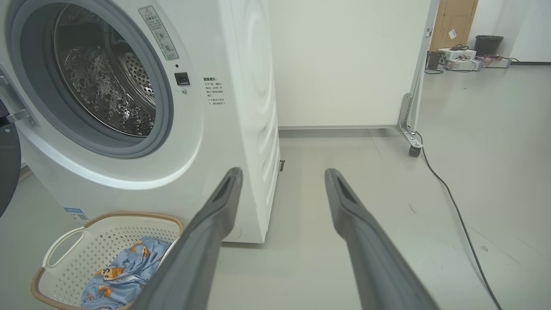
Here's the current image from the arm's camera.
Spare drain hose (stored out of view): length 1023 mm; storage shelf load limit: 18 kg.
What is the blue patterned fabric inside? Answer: the pale basket
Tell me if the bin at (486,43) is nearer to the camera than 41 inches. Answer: no
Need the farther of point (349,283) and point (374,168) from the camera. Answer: point (374,168)
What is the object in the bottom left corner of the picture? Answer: It is a pale basket with small holes and a tan rim.
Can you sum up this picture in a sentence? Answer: A gripper's two grey fingers point into a room with a pale floor, where a white front-loading washing machine stands open beside a basket holding blue patterned fabric.
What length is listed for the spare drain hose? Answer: The spare drain hose is listed as 1023 mm long.
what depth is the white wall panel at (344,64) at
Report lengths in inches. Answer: roughly 34.3 inches
